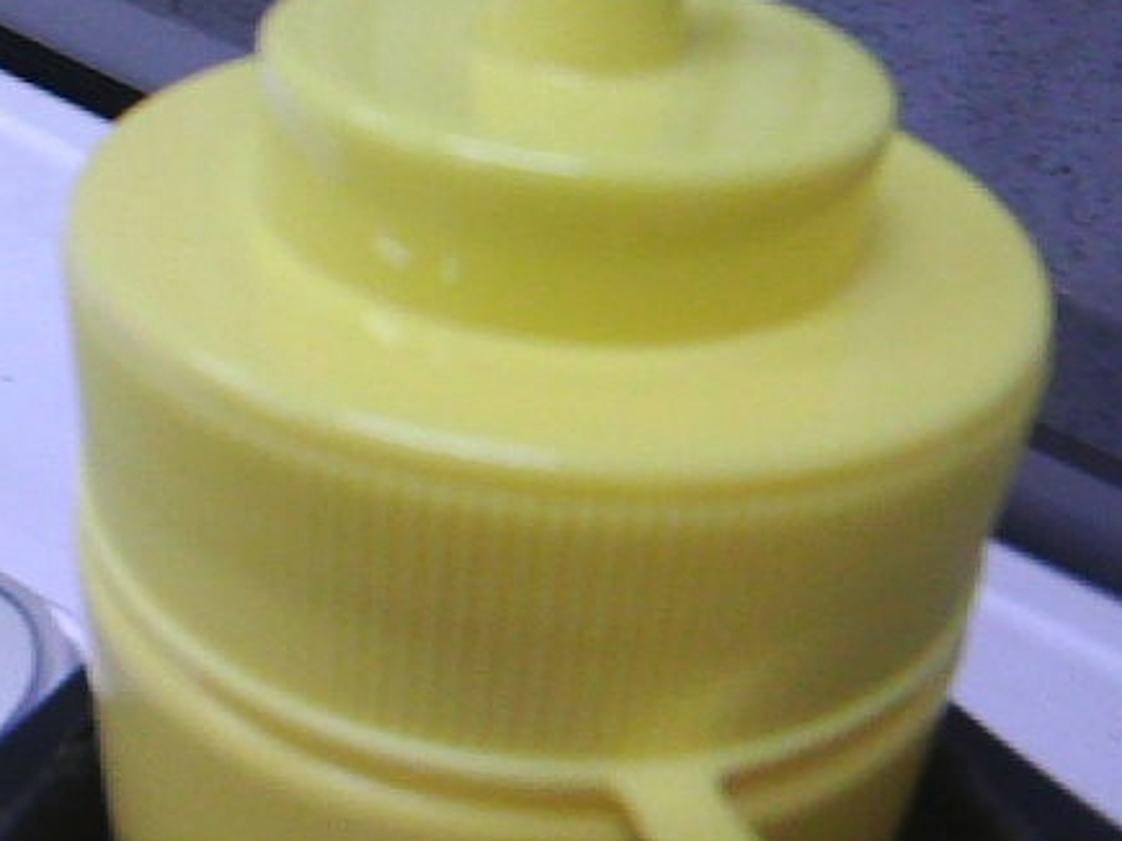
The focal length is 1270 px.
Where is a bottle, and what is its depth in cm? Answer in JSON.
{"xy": [563, 383], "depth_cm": 6.4}
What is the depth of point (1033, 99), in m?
0.34
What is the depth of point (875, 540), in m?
0.07
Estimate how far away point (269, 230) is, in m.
0.07
